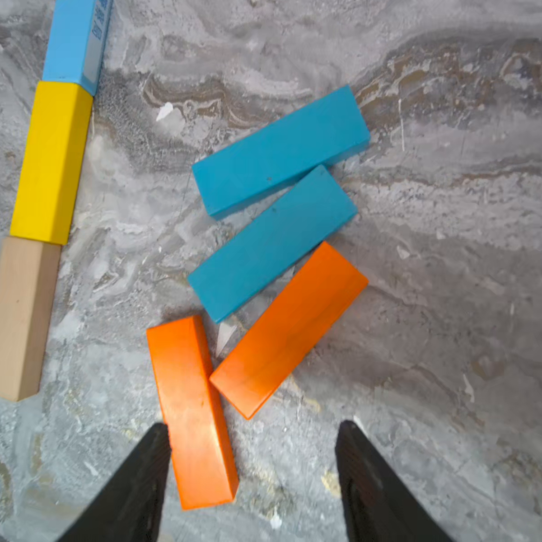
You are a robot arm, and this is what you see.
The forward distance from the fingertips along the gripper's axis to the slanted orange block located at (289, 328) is 2.4 in.
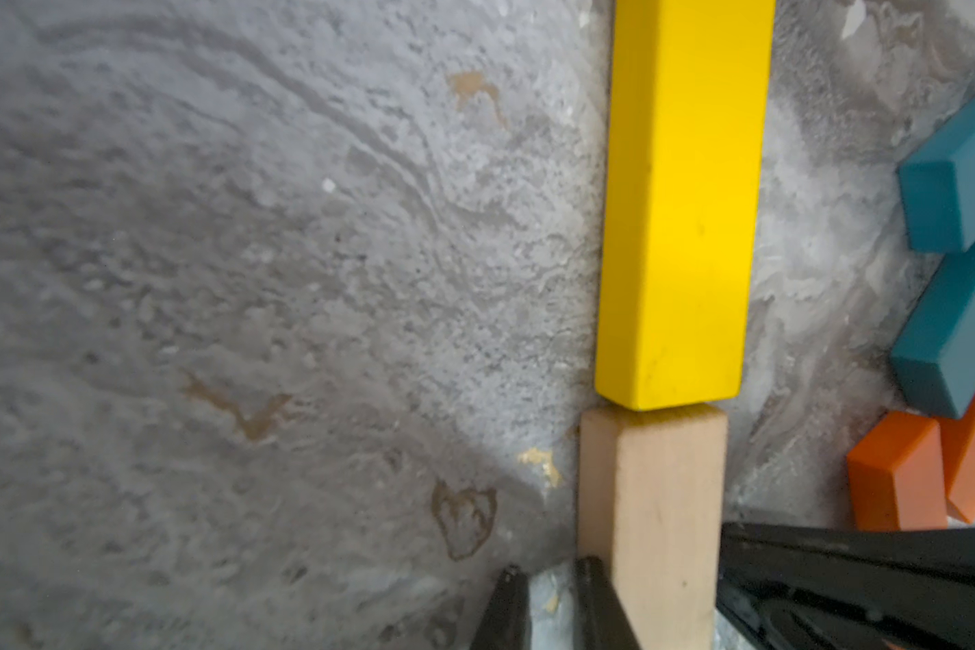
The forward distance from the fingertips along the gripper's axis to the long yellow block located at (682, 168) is 0.9 in.
